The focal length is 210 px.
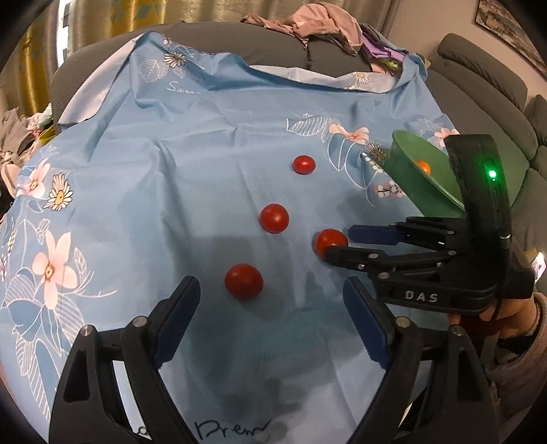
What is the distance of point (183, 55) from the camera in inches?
12.71

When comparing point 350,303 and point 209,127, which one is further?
point 209,127

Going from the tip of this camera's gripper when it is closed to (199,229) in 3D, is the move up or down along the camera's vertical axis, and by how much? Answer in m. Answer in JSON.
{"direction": "up", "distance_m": 0.029}

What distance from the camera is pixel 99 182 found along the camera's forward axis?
18.6cm

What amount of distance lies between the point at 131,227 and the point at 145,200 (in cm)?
3.0

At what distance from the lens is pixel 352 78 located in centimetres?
51.1

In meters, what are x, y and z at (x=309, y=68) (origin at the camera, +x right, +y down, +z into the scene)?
(0.110, -0.483, 0.519)

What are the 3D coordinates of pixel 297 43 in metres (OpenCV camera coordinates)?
(0.072, -0.546, 0.459)

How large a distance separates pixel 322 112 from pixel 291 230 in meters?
0.331

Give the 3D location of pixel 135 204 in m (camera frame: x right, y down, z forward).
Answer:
(-0.144, -0.019, 0.183)

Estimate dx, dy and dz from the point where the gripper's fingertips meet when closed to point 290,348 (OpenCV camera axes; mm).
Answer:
(12, 60, 6)

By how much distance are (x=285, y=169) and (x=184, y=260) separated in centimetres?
18.1

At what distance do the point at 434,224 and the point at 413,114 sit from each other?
2.287 ft

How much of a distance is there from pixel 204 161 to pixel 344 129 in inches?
11.31

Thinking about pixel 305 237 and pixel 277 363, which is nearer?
pixel 277 363

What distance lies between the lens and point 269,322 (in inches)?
6.03

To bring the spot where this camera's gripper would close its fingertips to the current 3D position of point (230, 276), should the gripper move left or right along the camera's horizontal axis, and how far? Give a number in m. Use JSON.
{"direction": "left", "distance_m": 0.033}

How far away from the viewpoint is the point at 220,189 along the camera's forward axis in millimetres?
232

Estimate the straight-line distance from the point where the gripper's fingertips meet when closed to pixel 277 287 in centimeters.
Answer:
4.8

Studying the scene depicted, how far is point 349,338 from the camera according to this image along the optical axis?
141 mm

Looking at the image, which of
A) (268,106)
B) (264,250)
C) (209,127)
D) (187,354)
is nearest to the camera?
(187,354)

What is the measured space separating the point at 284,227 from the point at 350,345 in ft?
0.408

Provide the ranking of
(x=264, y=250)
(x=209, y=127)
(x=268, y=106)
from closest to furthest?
(x=264, y=250) < (x=209, y=127) < (x=268, y=106)

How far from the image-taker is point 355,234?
0.666 ft

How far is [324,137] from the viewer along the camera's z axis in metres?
0.322

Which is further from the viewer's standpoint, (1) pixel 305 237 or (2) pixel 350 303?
(1) pixel 305 237

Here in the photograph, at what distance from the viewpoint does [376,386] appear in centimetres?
11.3
